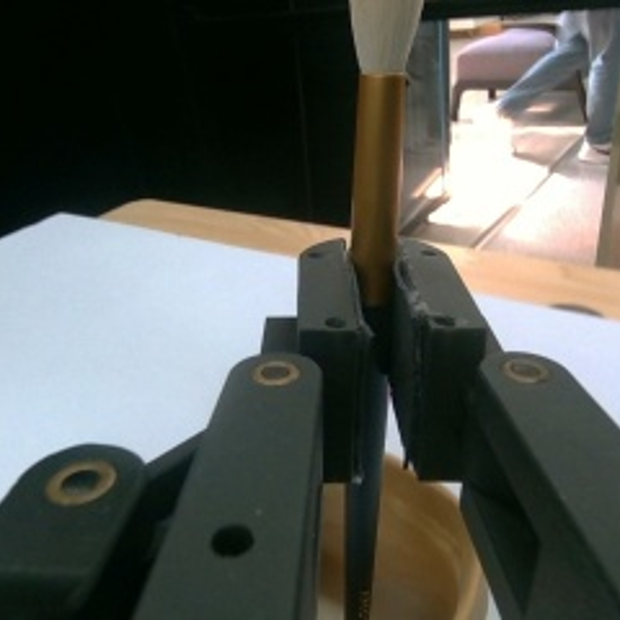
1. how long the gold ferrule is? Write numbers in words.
Four centimetres.
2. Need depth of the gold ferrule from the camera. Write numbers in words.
Ten centimetres.
